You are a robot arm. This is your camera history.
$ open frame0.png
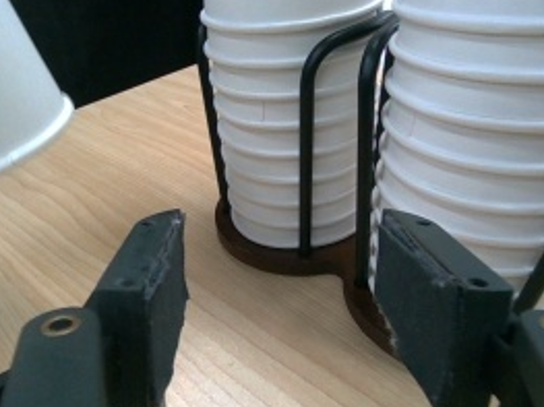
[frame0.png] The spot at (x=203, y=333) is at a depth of 22 centimetres.
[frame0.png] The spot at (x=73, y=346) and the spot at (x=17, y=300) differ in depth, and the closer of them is the spot at (x=73, y=346).
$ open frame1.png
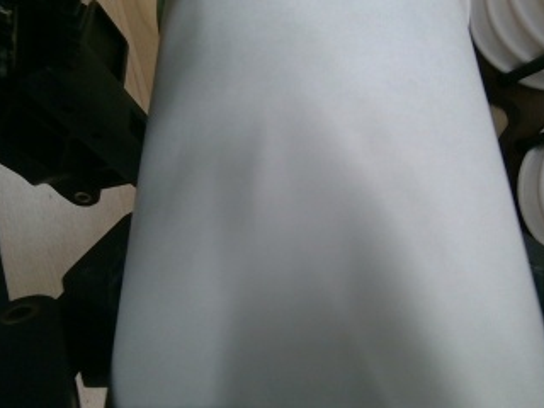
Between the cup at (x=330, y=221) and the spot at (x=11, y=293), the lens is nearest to the cup at (x=330, y=221).
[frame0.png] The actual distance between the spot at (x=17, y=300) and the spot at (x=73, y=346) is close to 23 centimetres.
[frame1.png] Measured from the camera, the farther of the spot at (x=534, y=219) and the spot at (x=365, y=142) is the spot at (x=534, y=219).
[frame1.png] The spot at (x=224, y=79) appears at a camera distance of 7 centimetres.
